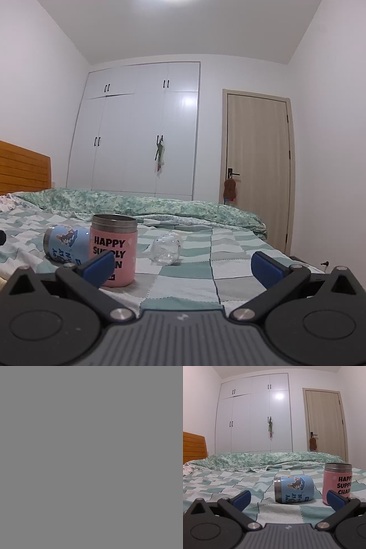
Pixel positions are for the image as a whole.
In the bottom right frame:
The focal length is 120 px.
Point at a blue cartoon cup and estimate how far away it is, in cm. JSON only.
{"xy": [294, 490], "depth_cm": 32.5}
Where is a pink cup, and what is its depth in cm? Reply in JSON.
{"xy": [337, 483], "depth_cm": 27.9}
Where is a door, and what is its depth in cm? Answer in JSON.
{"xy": [325, 423], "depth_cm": 236.5}
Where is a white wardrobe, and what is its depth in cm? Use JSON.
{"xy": [258, 419], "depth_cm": 230.3}
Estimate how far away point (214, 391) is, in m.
1.99
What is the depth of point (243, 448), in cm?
231.9
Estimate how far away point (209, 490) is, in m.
0.43
